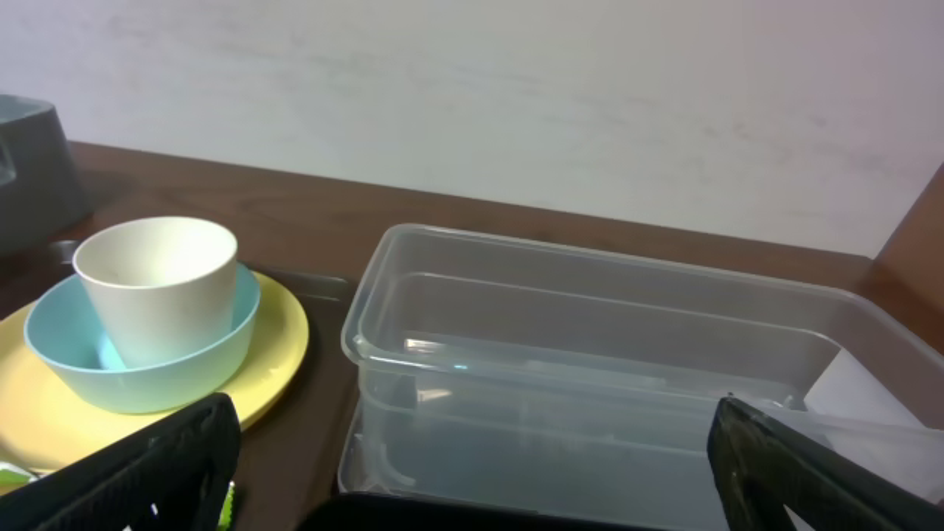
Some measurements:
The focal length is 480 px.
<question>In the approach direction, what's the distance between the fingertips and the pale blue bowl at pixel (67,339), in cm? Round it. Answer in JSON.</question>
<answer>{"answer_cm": 15}</answer>
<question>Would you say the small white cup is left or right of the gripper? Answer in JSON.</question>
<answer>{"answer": "left"}</answer>
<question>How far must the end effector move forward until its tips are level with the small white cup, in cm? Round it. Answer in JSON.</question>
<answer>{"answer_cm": 18}</answer>
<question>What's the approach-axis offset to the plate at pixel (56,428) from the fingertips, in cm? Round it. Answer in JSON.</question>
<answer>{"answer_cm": 12}</answer>
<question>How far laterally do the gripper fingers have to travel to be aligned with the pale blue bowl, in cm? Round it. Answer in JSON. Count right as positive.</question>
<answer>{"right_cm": -23}</answer>
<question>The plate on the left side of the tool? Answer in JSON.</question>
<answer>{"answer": true}</answer>
